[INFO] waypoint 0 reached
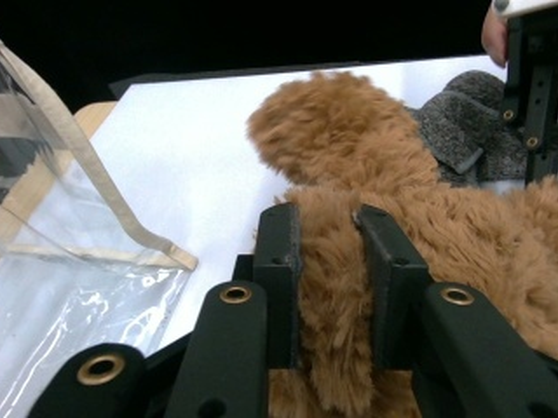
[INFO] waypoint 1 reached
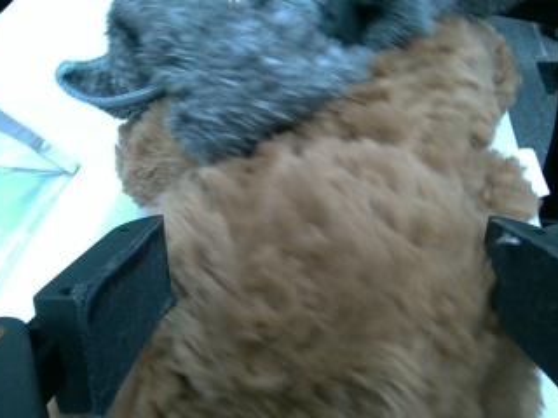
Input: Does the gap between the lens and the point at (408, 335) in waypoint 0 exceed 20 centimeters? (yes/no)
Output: no
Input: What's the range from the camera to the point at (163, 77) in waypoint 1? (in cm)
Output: Roughly 13.3 centimeters from the viewpoint.
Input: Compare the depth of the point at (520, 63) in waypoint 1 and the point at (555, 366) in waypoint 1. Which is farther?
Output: The point at (520, 63) in waypoint 1 is the farther one.
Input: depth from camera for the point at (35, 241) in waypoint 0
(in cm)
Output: Looks like 35.7 centimeters.
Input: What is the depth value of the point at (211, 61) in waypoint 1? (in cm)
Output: Somewhere near 12.5 centimeters.
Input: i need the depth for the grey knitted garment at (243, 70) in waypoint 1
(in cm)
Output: Estimated at 12.1 centimeters.
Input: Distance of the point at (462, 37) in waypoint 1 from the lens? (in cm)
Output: I'd estimate 12.3 centimeters.
